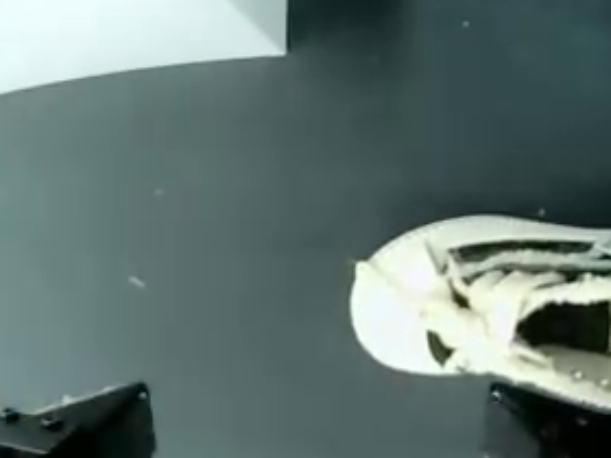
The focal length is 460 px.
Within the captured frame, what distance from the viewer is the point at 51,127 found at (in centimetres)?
34.7

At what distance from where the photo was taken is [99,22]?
203 mm

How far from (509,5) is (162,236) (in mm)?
310

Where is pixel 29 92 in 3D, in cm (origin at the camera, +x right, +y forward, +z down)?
(-24.7, 34.6, -12.2)

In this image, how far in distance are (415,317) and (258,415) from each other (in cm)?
17.5

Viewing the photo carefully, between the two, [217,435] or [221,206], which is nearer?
[221,206]

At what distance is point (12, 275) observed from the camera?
1.251ft

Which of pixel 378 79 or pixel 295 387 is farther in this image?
pixel 295 387

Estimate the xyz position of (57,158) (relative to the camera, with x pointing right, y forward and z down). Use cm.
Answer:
(-21.2, 35.1, -6.1)

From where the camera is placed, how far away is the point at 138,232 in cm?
34.8

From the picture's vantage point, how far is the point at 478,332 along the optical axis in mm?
234

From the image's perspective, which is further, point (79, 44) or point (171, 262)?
point (171, 262)

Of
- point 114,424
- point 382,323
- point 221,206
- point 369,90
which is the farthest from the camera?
point 221,206

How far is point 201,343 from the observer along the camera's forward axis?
0.354 m

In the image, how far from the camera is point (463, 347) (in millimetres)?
244

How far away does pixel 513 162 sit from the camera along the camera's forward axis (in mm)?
293

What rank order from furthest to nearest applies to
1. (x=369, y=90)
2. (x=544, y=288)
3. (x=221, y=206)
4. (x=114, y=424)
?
(x=221, y=206) > (x=369, y=90) > (x=544, y=288) > (x=114, y=424)

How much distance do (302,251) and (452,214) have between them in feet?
0.357

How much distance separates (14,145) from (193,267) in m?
0.211

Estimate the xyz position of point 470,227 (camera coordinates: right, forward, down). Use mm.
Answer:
(107, 287, -1)

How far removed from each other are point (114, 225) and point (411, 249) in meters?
0.232

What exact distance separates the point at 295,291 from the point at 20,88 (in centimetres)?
30.0

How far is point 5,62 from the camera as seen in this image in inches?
9.77
